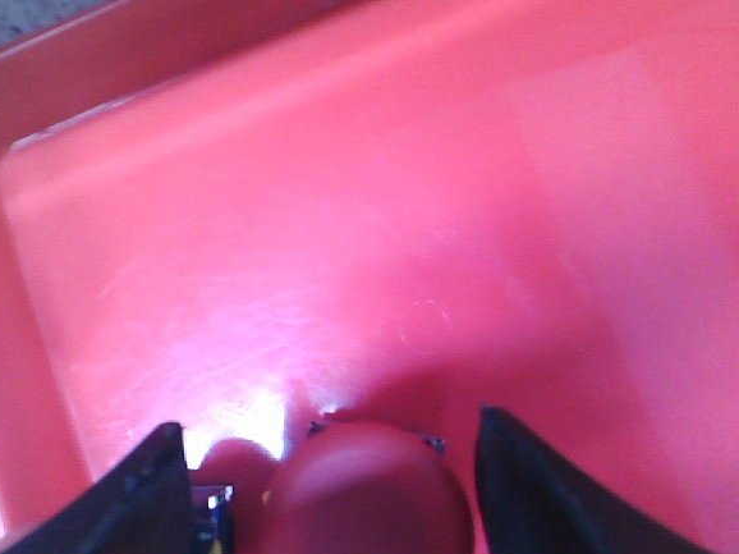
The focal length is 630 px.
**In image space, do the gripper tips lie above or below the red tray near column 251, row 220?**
below

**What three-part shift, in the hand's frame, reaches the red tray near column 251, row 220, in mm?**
27mm to the left, 22mm up, 97mm forward

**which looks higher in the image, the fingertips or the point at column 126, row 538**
the fingertips

